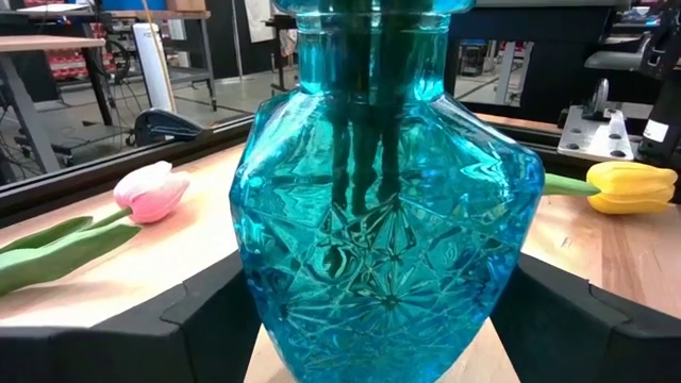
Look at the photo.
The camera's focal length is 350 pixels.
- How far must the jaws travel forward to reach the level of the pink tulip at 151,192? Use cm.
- 10.3 centimeters
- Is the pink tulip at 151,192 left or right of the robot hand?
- left
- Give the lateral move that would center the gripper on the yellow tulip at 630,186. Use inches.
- right: 6.7 inches
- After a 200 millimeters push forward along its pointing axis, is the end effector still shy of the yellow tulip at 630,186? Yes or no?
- no
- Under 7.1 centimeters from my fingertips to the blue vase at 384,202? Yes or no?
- yes
